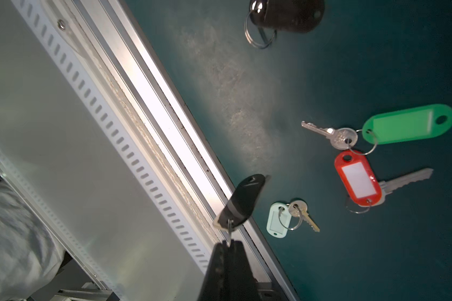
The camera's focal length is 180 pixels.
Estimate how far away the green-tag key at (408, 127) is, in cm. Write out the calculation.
True size: about 2.2 cm
Opposite edges: (405, 109), (411, 140)
Size in the image = sqrt((411 - 405)^2 + (140 - 109)^2) = 32 px
Depth = focal length * true size / size in the image = 180 * 2.2 / 32 = 12.4 cm
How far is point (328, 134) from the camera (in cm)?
14.8
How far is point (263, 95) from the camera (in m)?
0.15
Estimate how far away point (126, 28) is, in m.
0.17
